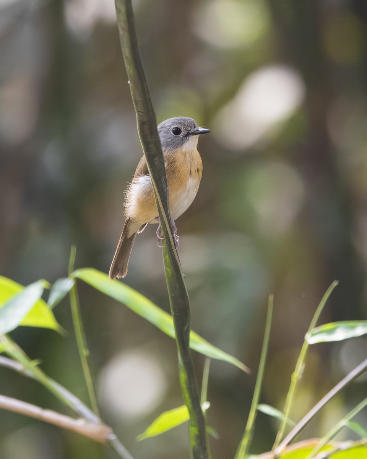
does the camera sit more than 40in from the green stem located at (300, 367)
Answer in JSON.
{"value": false}
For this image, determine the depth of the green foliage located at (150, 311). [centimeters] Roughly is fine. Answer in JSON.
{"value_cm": 48}
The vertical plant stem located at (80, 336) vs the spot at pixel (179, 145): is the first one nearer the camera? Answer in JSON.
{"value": true}
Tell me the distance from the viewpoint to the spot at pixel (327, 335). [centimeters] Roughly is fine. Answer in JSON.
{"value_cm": 47}
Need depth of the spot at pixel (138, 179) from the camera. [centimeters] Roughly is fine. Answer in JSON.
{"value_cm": 57}
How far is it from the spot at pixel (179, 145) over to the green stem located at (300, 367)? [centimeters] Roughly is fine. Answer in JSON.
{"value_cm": 21}
